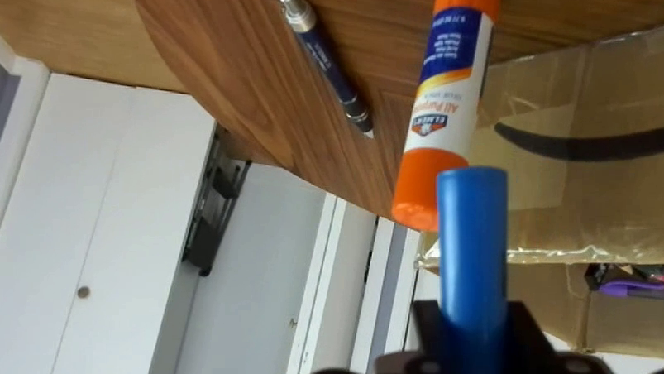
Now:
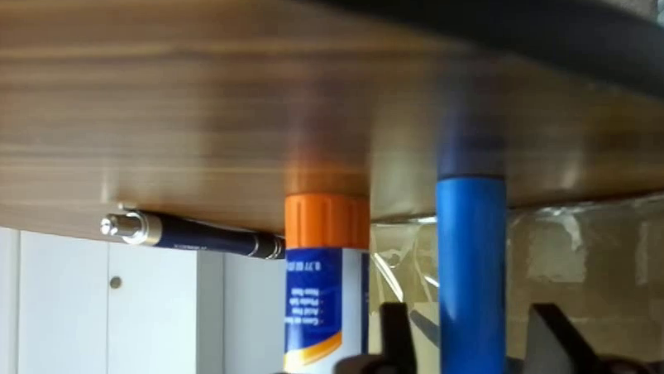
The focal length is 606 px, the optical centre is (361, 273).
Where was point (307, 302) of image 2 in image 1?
[450, 42]
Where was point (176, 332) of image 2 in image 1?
[131, 355]
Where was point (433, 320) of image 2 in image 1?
[514, 128]
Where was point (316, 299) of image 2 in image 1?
[457, 40]
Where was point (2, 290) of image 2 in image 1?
out of view
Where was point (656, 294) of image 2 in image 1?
out of view
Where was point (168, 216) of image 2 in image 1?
[320, 14]
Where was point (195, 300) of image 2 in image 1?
[159, 328]
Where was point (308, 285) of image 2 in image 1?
[452, 30]
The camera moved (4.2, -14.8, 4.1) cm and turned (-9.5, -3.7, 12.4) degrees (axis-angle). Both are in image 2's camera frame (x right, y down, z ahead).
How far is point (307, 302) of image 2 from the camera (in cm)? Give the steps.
In image 1: (450, 42)
Lens distortion: small
Without the rotation = (450, 42) rotated by (9.5, 3.7, -12.4) degrees = (431, -104)
Disparity in y = -104 - 302 = -406 px
Pixels from centre = -104 - 273 = -377 px
Depth = (focal length * move down - pixels from centre * move ahead) / disparity = (606 * (-14.8) - (-377) * 4.1) / (-406) = (-8968.8 - (-1545.7)) / (-406) = -7423.1 / (-406) = 18.3 cm
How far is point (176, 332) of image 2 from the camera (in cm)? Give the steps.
In image 1: (131, 355)
Lens distortion: small
Without the rotation = (131, 355) rotated by (9.5, 3.7, -12.4) degrees = (189, 296)
Disparity in y = 296 - 332 = -36 px
Pixels from centre = 296 - 273 = 23 px
Depth = (focal length * move down - pixels from centre * move ahead) / disparity = (606 * (-14.8) - 23 * 4.1) / (-36) = (-8968.8 - 94.3) / (-36) = -9063.1 / (-36) = 251.8 cm
